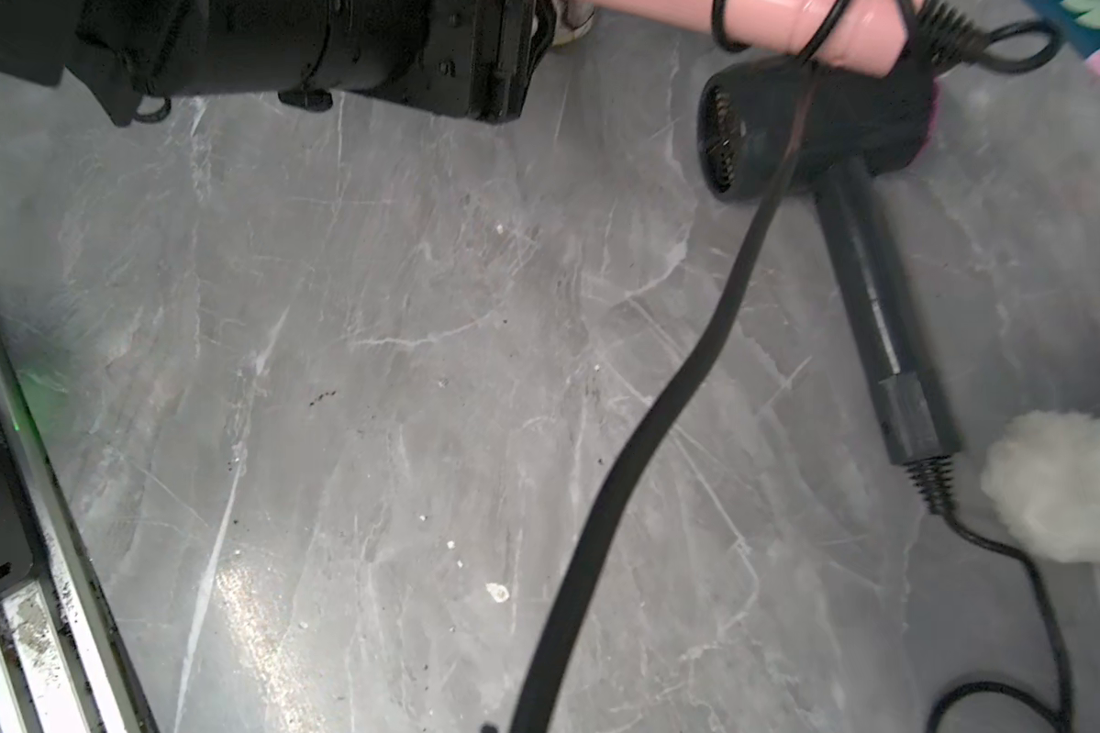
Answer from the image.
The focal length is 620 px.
| the handle seen at 916,427 length estimate | 16 centimetres |
| the handle seen at 916,427 depth (from camera) | 33 centimetres |
